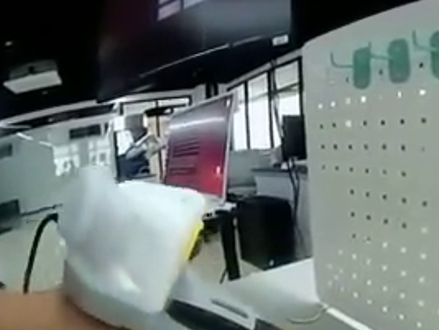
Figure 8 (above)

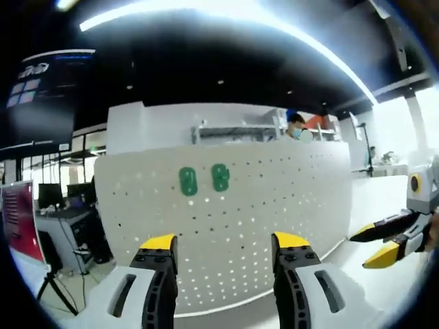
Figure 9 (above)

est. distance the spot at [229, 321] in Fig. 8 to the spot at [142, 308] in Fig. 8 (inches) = 2.8
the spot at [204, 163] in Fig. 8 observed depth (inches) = 31.8
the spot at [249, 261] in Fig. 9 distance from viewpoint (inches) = 9.6
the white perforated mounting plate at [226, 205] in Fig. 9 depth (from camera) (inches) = 9.3
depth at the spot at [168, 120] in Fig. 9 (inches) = 100.5
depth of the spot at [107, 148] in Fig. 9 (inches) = 79.6
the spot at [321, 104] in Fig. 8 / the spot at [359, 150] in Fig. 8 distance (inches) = 3.4
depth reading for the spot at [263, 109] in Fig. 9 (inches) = 121.1
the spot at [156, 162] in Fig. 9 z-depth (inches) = 8.2
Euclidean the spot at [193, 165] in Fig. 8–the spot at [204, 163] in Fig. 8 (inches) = 2.2
